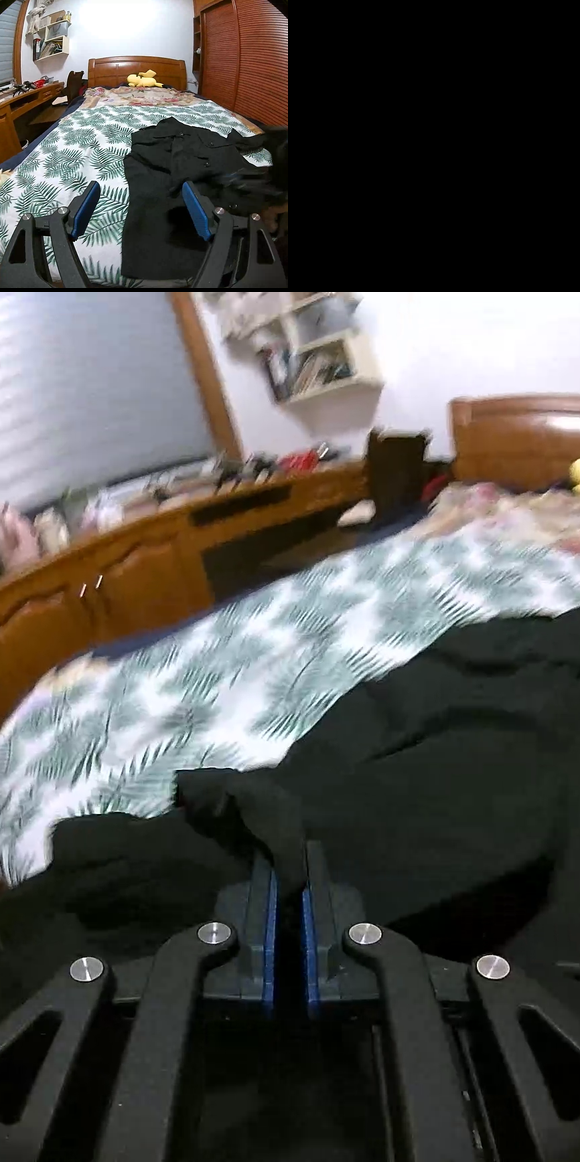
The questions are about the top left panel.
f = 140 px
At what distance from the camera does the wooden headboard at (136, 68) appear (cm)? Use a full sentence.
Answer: The wooden headboard at (136, 68) appears at a camera distance of 169.1 centimeters.
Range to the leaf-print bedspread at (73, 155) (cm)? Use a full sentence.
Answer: From the viewpoint of this photo, the leaf-print bedspread at (73, 155) is 43.3 centimeters away.
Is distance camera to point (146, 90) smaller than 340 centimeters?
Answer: Yes.
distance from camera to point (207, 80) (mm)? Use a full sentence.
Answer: From the viewpoint of this photo, point (207, 80) is 1465 millimeters away.
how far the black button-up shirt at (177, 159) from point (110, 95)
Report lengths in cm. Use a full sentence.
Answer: The segment joining the black button-up shirt at (177, 159) and point (110, 95) has a length of 121.9 centimeters.
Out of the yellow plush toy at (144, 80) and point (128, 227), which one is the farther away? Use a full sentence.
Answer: Of the yellow plush toy at (144, 80) and point (128, 227), the camera is farther from the yellow plush toy at (144, 80).
